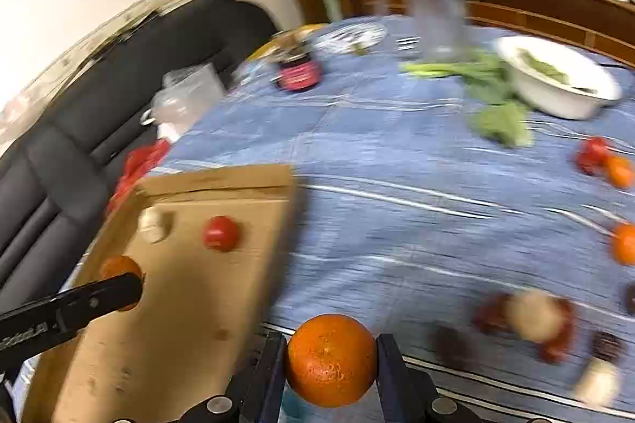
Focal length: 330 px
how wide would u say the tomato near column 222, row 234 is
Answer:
3.2 centimeters.
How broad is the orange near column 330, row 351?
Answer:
3.0 centimeters.
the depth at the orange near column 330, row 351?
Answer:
10.6 centimeters.
